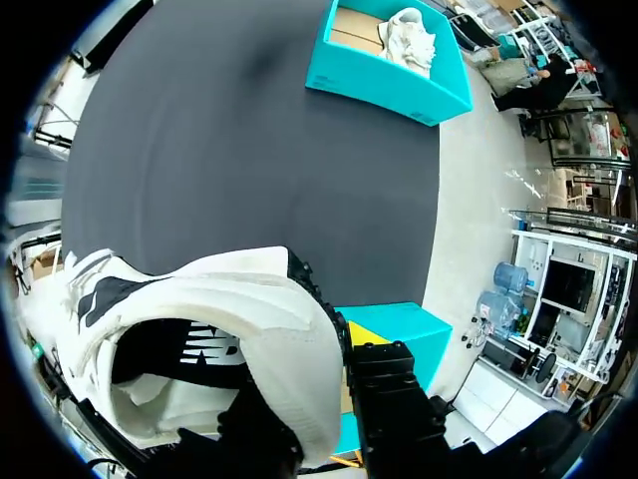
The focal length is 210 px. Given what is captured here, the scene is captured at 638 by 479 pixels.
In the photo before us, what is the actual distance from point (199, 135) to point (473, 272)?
6.875 feet

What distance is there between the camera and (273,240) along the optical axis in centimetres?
34.7

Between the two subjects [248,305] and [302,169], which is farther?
[302,169]

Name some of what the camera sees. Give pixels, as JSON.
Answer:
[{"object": "shoe", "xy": [220, 328]}]

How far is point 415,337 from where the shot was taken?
0.966 ft

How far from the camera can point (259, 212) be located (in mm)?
333

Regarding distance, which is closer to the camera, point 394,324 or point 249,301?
point 249,301

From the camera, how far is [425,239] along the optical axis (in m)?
0.44

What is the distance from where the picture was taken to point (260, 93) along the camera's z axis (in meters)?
0.29

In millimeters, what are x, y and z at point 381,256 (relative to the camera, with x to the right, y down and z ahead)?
(96, 22, 411)

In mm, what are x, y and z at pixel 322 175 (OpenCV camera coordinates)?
(-18, -124, 353)

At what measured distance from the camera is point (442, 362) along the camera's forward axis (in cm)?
173.0

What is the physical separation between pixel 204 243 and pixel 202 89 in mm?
302

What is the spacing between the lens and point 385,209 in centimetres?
39.8

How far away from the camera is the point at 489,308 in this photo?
1567mm

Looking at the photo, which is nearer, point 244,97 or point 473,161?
point 244,97

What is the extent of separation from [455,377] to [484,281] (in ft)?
4.20

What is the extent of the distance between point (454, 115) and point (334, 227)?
1.123ft
